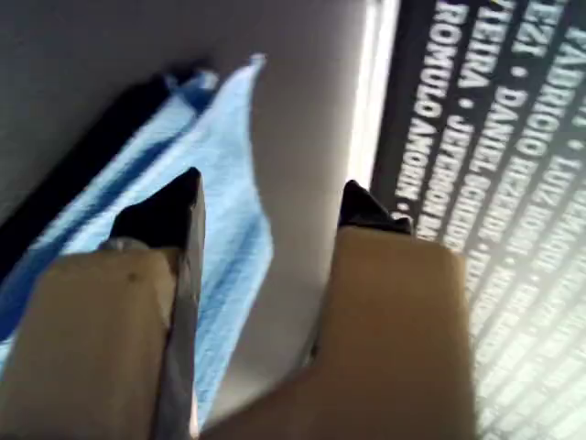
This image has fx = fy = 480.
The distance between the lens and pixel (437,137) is 64.3 centimetres.
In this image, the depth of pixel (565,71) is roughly 51.7 centimetres.
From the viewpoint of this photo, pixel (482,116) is 59.5 centimetres away.
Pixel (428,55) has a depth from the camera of 56.6 centimetres.
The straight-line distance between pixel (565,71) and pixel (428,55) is 14.4 centimetres.
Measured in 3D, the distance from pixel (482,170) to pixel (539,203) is 8.9 centimetres.
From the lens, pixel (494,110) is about 58.2 centimetres away.
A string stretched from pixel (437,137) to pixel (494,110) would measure 8.1 centimetres.
